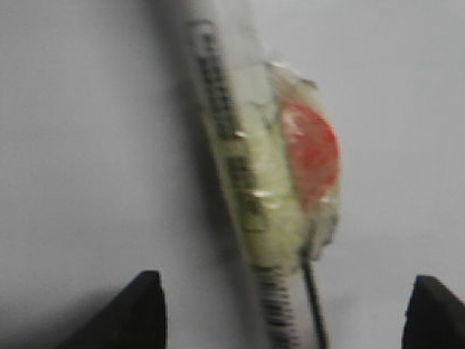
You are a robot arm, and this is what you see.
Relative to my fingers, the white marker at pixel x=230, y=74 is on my left.
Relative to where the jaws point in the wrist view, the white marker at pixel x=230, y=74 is 4.9 cm up.
